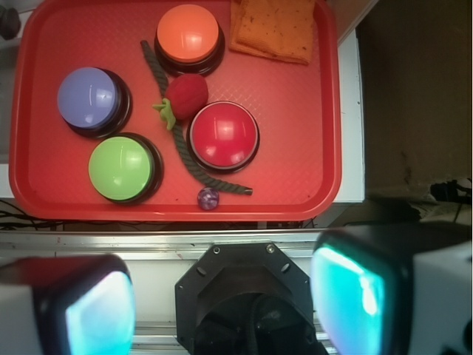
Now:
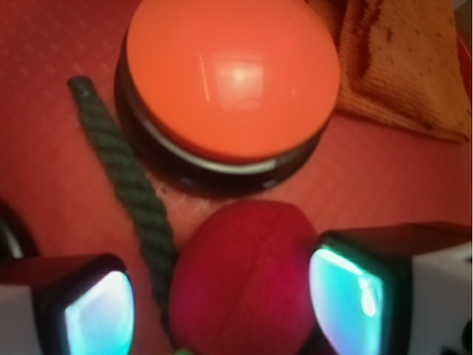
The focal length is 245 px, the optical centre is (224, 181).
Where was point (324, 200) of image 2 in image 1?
[224, 83]
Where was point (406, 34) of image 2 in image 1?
[261, 17]
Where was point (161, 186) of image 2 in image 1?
[167, 75]
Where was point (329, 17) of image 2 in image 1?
[236, 12]
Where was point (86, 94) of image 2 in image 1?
[146, 46]
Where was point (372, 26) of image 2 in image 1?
[243, 17]
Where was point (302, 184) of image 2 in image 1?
[216, 77]
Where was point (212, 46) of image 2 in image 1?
[178, 30]
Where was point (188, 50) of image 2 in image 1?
[172, 32]
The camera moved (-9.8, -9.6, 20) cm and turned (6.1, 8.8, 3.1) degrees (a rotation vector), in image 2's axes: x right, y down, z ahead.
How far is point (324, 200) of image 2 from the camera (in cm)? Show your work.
Same point in image 1: (224, 83)
Lens distortion: small
With the camera's turn undone = (224, 83) rotated by (-6.1, -8.8, -3.1) degrees = (182, 112)
Parallax in x = 182 - 324 = -142 px
Pixels from centre = 182 - 224 = -42 px
Depth = (focal length × move right - pixels from centre × move ahead) / parallax = (245 × (-9.8) - (-42) × 20) / (-142) = (-2401 - (-840)) / (-142) = -1561 / (-142) = 11.0 cm
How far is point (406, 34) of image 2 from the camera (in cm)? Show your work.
Same point in image 1: (261, 17)
Lens distortion: too large to triangulate
Depth ≈ 10.6 cm
